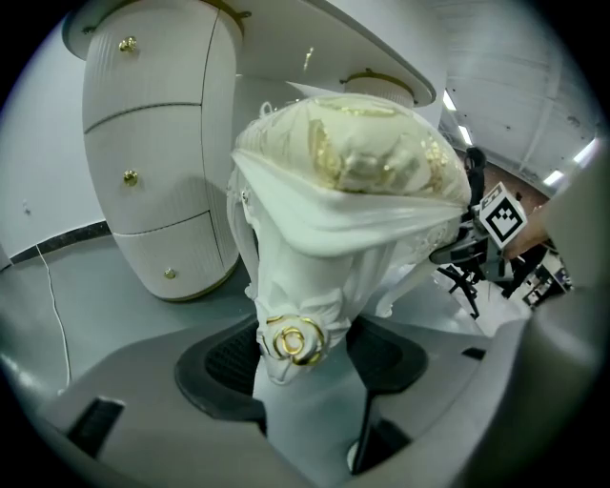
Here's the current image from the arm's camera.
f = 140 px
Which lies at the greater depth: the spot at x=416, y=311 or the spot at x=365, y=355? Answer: the spot at x=416, y=311
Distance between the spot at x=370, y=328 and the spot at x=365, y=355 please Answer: 2.0 cm
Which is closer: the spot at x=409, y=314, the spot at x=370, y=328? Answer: the spot at x=370, y=328
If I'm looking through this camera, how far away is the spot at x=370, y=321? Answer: 7.6 cm
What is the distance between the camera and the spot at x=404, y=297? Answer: 50.3 cm
